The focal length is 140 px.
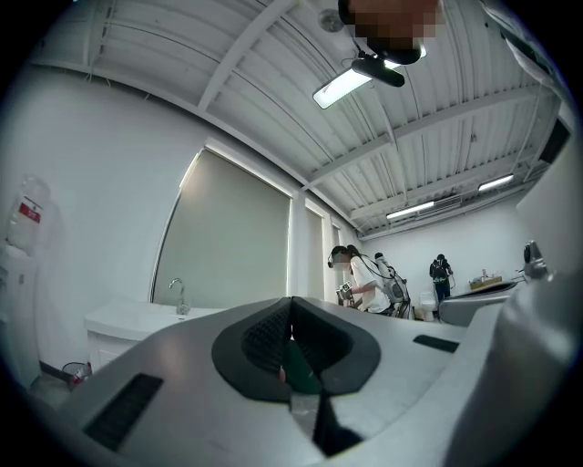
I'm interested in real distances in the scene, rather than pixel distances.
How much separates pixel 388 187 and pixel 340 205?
3.689 ft

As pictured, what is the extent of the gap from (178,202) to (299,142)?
5.487 ft

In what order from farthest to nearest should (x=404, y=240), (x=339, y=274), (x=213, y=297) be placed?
1. (x=404, y=240)
2. (x=339, y=274)
3. (x=213, y=297)

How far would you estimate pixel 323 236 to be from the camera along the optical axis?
287.2cm

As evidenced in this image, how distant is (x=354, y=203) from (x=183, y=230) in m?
3.30

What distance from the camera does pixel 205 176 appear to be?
1.35m

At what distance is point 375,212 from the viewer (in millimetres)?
2970

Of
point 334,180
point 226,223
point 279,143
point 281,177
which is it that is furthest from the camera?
point 334,180

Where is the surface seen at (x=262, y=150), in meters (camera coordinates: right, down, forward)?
(-0.375, -1.100, 1.658)

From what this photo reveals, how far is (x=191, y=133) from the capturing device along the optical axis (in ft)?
3.69

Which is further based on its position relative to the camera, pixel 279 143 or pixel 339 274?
pixel 339 274

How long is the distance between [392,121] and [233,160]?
7.149 feet

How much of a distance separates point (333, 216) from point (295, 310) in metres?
3.25

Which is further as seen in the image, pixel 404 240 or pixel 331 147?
pixel 404 240

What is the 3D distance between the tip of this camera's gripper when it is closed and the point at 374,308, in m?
1.11

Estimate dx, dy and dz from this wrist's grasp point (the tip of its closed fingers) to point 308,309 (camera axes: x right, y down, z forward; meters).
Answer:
(0.004, -0.001, -0.026)

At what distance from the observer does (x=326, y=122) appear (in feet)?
4.72

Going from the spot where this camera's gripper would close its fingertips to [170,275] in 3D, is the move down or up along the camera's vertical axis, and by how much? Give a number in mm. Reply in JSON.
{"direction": "down", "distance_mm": 318}

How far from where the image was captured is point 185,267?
102.7 centimetres

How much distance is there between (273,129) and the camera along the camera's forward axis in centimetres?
155.4

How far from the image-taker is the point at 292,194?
2335mm

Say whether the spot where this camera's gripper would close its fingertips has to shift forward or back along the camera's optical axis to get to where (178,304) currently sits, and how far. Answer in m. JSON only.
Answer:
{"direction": "forward", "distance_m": 0.644}

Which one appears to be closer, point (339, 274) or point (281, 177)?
point (281, 177)

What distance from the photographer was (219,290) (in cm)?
119.8

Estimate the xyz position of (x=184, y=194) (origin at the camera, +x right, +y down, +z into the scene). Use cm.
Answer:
(-106.5, -37.6, 114.9)

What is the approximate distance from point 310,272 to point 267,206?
4.214 feet

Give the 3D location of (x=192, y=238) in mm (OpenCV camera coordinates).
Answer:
(-927, 60, 1136)
